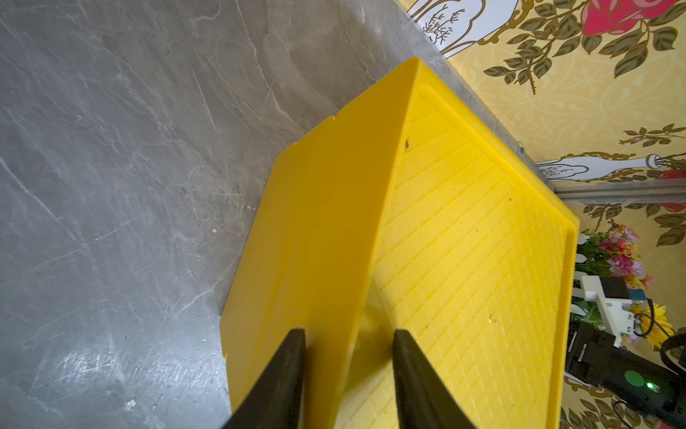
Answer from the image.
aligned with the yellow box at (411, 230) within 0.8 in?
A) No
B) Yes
A
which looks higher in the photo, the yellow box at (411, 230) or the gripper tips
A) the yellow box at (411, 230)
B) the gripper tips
A
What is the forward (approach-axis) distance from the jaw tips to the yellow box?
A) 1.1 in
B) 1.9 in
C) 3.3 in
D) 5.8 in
A
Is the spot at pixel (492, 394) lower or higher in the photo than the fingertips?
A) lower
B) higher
A
